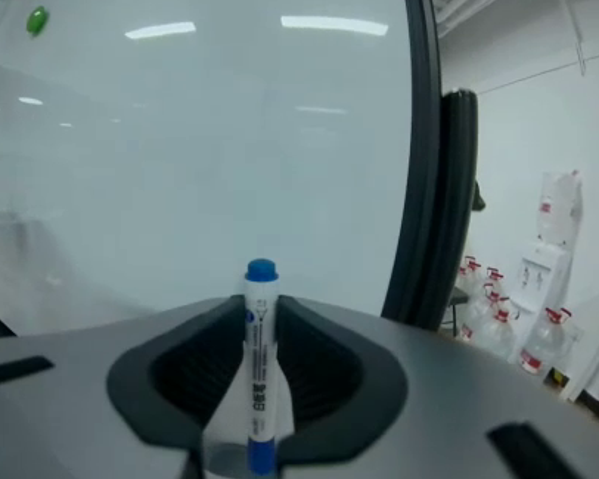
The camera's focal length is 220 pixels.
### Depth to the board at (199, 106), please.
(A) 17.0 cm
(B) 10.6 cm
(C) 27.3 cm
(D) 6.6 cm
(B)

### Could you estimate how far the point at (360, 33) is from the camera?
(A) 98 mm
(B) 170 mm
(A)

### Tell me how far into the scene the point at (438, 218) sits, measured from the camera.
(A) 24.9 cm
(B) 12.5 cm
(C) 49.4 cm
(B)

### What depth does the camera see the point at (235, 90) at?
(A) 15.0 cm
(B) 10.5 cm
(B)

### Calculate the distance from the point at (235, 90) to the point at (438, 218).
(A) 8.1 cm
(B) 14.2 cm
(B)

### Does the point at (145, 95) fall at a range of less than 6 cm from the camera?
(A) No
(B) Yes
(A)

